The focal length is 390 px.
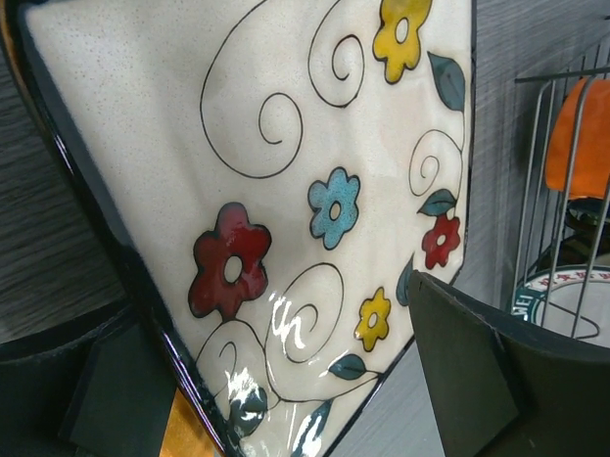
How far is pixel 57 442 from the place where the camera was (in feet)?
0.229

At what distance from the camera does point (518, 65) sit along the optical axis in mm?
270

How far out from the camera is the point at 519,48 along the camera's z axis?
10.39 inches

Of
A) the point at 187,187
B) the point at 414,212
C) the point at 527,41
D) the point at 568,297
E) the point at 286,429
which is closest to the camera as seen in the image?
the point at 187,187

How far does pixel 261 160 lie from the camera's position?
13.3cm

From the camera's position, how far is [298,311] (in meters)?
0.162

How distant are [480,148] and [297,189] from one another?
7.21 inches

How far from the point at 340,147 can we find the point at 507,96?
0.184m

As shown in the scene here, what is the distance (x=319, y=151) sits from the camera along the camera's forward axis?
153mm

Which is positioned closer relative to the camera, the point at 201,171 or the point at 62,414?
the point at 62,414

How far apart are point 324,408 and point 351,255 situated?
0.074 metres

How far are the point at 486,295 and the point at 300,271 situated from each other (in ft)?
0.922

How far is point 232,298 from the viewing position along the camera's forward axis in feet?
0.440

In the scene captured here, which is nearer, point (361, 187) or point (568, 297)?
point (361, 187)

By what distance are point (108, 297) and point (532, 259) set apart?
16.43 inches

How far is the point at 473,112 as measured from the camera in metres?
0.245

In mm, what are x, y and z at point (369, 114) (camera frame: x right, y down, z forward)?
(29, -51, 171)

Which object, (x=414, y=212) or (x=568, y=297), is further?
(x=568, y=297)

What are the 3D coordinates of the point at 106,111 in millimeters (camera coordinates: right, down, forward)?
(-50, -29, 96)

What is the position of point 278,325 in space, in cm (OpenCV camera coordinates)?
(-1.1, 3.9, 15.4)

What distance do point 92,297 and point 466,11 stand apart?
0.707ft

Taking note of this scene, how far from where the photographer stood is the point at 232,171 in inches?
4.92

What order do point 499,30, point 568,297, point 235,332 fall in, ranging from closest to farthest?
point 235,332
point 499,30
point 568,297
